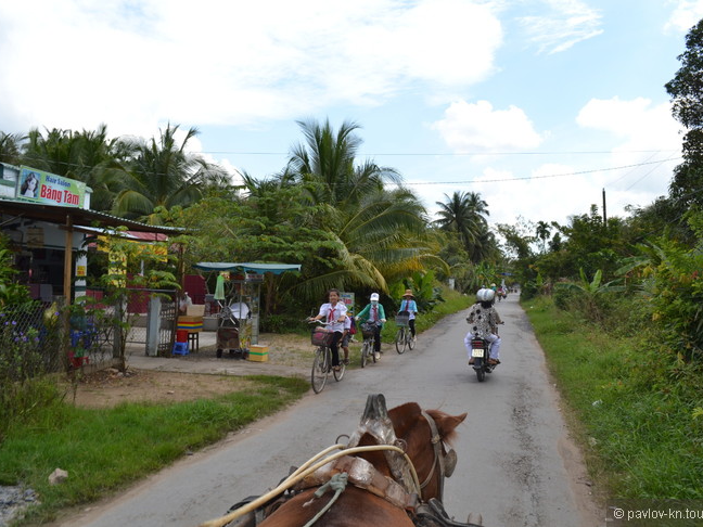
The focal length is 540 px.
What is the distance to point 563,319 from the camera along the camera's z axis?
1834 centimetres

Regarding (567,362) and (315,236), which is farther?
(315,236)

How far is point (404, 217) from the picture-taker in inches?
712

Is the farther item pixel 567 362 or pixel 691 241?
pixel 691 241

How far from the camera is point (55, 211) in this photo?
781 cm

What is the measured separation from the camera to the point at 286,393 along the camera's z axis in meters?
8.32

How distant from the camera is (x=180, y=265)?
11.5 m

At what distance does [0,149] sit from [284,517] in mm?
30269

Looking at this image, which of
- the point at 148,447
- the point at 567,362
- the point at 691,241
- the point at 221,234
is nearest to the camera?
the point at 148,447

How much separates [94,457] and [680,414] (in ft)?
18.9

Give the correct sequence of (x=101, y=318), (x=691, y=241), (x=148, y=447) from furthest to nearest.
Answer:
1. (x=691, y=241)
2. (x=101, y=318)
3. (x=148, y=447)

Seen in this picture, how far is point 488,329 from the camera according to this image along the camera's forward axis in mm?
9551

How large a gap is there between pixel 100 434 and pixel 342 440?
2.46m

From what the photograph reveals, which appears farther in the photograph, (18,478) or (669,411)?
(669,411)

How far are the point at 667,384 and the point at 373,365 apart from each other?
595 cm

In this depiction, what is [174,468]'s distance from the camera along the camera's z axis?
16.3ft

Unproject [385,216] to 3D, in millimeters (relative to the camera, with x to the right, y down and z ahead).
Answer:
(1154, -1588, 18138)

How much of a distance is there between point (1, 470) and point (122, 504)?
114 centimetres

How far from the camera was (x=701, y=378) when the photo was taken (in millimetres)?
6015

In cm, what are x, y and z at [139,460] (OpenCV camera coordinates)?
(-191, 178, 491)

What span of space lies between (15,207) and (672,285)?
9.40m

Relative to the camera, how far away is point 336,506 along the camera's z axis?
5.98 feet

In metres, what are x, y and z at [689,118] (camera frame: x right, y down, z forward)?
(14.13, -6.06, 22.32)
